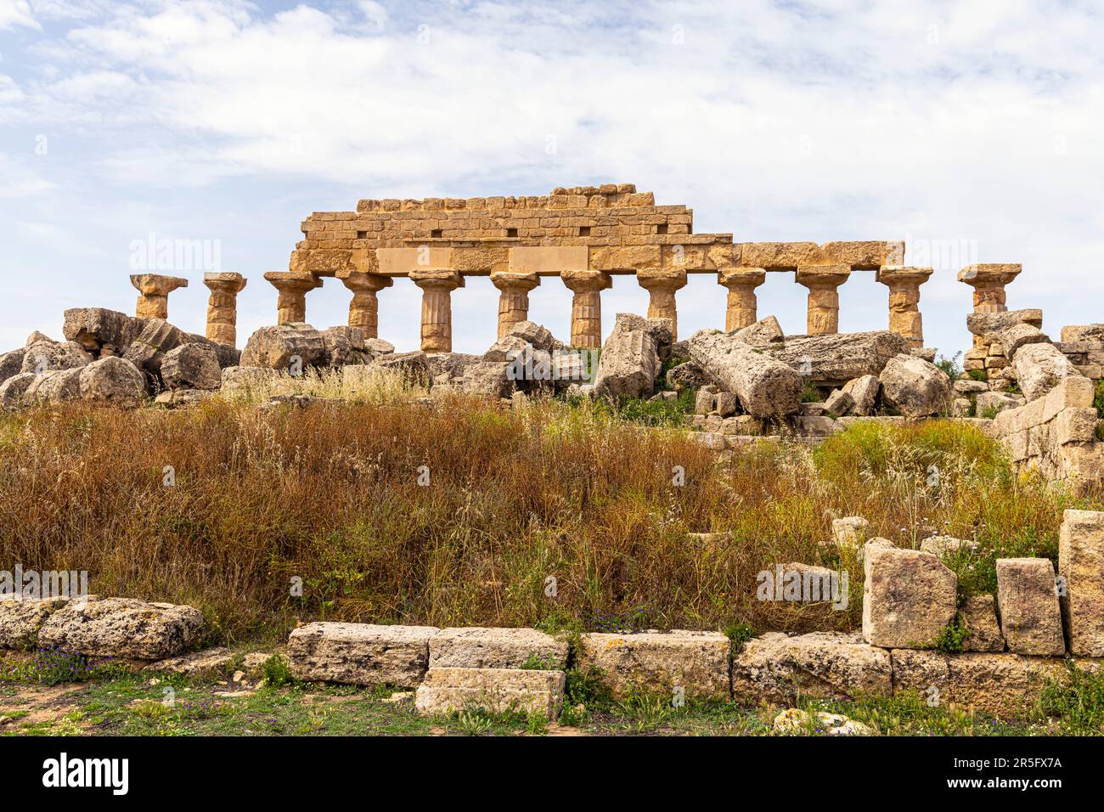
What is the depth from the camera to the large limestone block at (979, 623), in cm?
518.0
